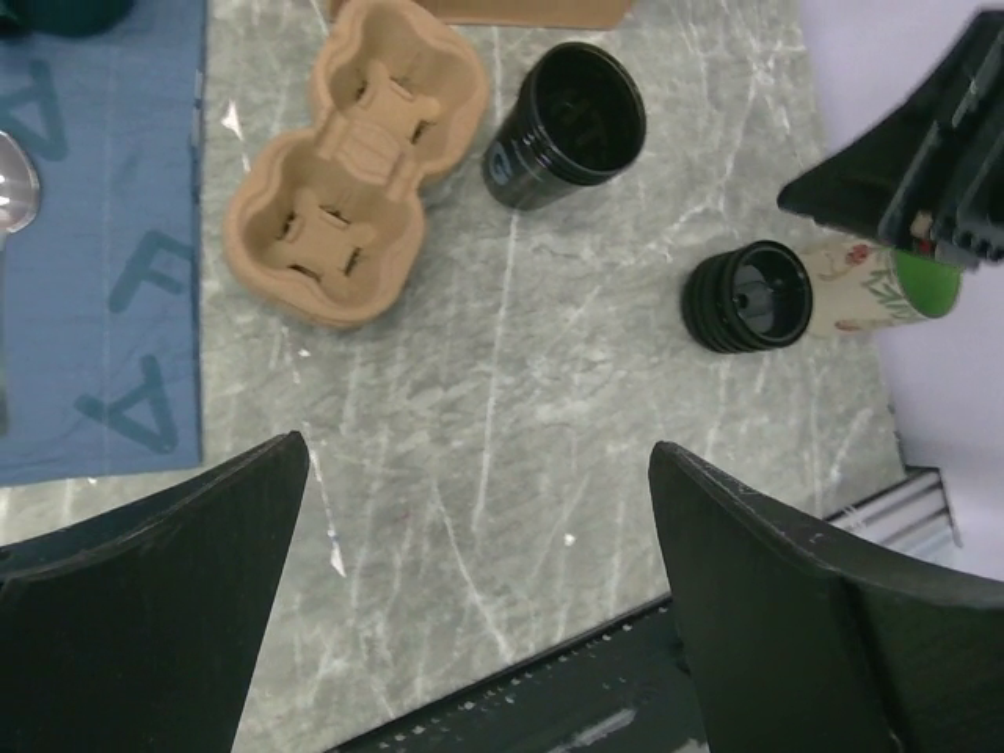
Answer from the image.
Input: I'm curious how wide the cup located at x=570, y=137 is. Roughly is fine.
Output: Approximately 3 inches
